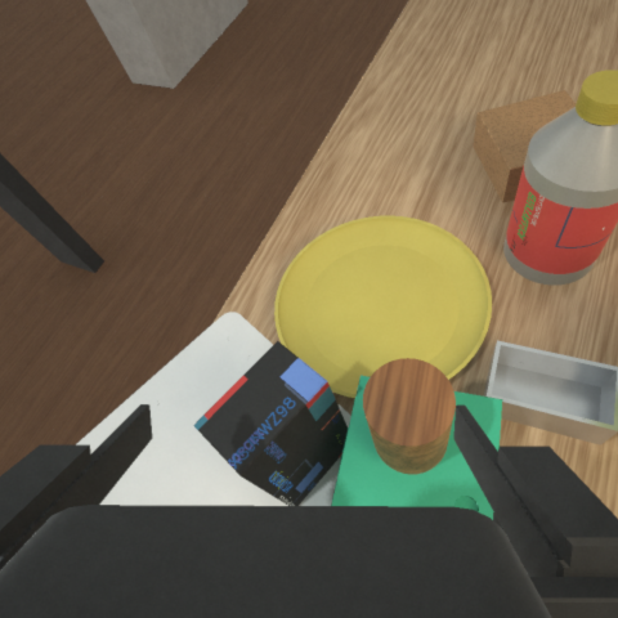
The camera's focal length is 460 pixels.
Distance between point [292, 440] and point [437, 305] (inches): 7 inches
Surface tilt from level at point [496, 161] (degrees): 89°
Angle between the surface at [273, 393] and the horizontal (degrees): 0°
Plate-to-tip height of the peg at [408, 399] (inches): 2 inches
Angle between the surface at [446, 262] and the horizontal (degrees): 20°
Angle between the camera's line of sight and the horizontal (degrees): 57°
